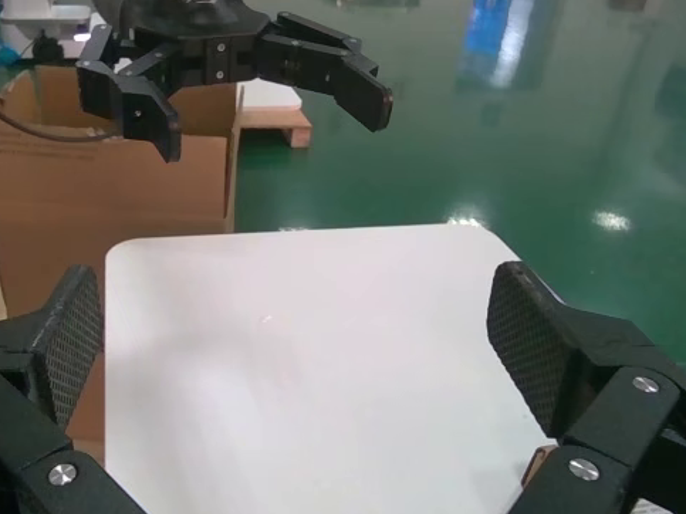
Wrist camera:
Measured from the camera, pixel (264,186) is 8 feet away.
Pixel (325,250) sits 3 feet from the camera.
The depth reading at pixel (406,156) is 10 feet.
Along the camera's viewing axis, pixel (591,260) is 8 feet out.
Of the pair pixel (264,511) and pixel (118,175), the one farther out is pixel (118,175).
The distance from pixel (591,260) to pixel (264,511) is 7 feet.
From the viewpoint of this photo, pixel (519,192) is 9 feet away.
